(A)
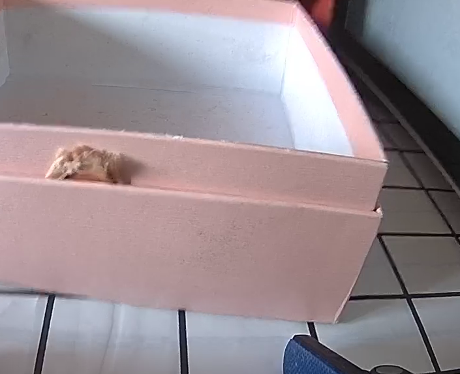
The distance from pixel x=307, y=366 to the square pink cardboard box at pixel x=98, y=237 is 7.7 cm.
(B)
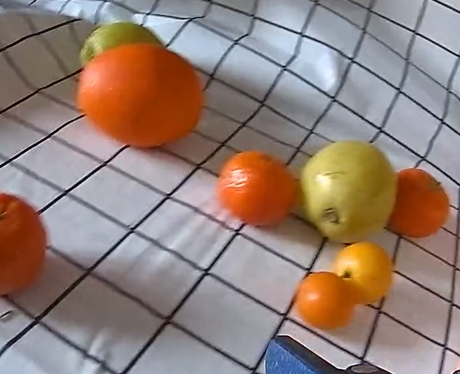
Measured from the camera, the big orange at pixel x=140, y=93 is 29.4 cm away.
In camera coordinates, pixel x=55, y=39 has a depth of 38.8 cm.
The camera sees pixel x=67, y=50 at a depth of 39.5 cm.
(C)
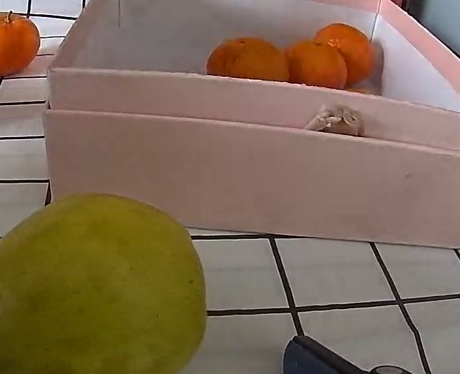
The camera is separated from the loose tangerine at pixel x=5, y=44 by 27.7 cm.
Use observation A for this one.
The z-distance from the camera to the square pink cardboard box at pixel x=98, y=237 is 15.0 cm.
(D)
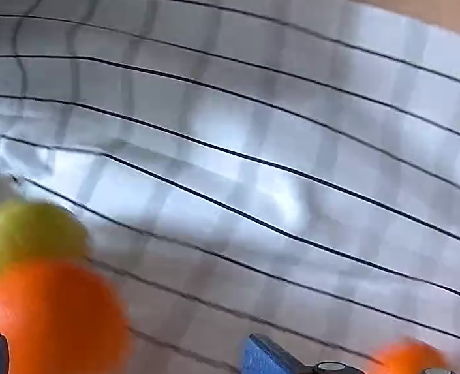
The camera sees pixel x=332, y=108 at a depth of 31.7 cm.
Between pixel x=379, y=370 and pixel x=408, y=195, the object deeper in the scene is pixel x=408, y=195.
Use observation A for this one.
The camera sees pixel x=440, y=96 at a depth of 25.0 cm.
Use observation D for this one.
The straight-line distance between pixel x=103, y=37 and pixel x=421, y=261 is 25.8 cm.
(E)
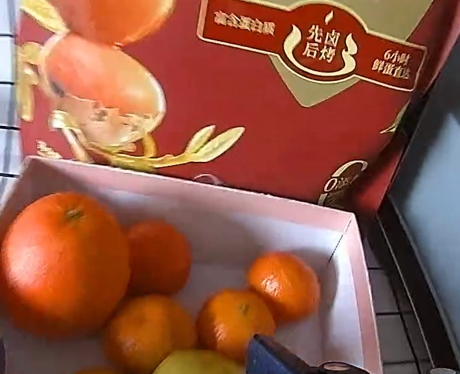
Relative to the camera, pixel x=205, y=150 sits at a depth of 26.6 cm.
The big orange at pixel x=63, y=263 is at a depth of 20.6 cm.
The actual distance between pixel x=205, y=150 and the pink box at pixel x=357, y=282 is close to 10.9 cm.
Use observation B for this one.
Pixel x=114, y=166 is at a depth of 30.9 cm.
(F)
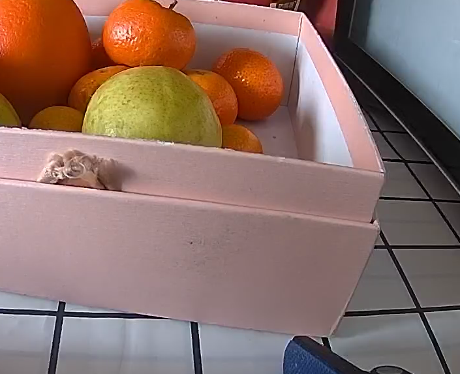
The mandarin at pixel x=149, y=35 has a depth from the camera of 23.4 cm.
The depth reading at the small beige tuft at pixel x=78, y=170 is 13.2 cm.
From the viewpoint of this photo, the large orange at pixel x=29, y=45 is 22.1 cm away.
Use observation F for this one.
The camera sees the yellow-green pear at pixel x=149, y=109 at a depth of 17.8 cm.
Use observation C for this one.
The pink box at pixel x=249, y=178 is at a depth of 18.9 cm.
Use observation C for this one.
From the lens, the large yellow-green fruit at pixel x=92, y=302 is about 9.6 cm away.
